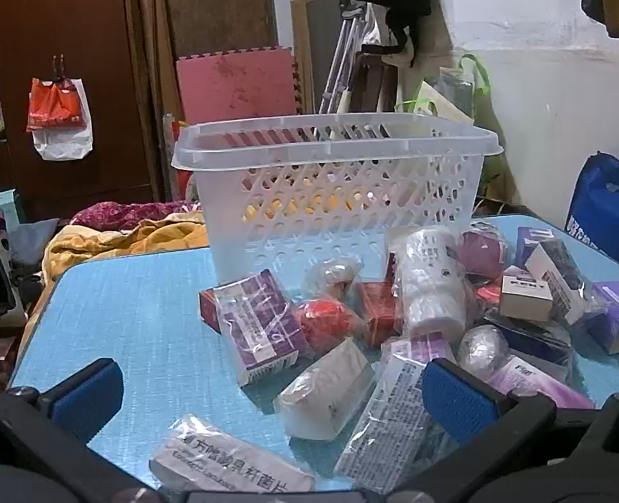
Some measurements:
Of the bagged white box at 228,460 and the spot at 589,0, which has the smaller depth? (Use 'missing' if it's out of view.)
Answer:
The bagged white box at 228,460.
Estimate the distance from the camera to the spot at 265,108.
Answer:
About 284.9 centimeters.
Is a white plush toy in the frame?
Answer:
No.
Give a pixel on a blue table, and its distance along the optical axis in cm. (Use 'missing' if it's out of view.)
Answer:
141,313, 36.8 centimeters
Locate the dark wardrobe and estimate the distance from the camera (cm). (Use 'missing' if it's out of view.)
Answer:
54,20, 196.2 centimeters
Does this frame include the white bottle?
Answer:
Yes.
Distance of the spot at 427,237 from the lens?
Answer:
About 30.4 centimeters.
